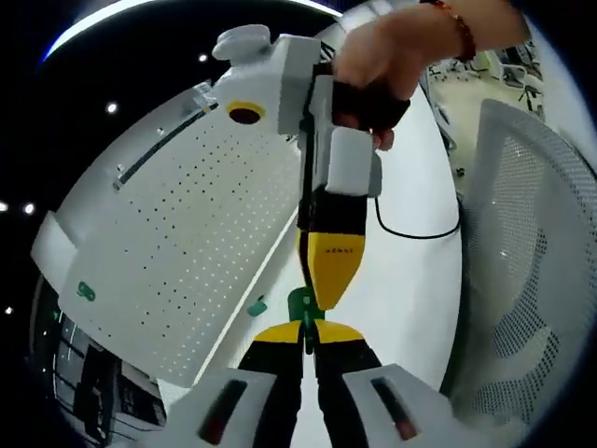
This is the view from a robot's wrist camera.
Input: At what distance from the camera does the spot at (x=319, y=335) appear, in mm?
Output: Somewhere near 85 mm.
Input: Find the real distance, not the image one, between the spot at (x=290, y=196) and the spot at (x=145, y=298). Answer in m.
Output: That's roughly 0.456 m.
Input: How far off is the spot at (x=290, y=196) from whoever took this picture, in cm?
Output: It's 56.2 cm away.
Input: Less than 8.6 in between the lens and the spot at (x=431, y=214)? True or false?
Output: False
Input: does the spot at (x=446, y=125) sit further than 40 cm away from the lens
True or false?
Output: True
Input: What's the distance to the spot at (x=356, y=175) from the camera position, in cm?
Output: It's about 8.5 cm away.
